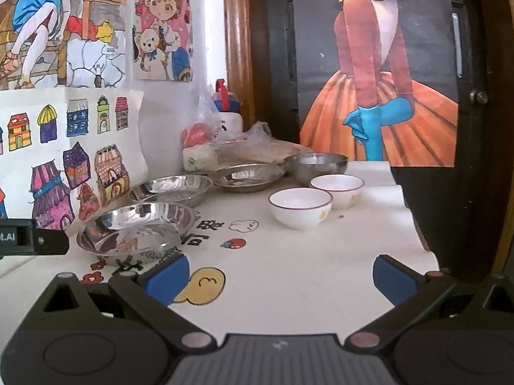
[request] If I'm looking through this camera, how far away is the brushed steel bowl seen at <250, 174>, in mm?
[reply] 630 millimetres
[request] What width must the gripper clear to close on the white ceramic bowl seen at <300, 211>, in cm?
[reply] 8.0 centimetres
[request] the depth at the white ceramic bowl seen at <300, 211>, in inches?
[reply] 14.2 inches
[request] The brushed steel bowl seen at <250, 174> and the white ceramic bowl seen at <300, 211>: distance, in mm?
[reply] 290 millimetres
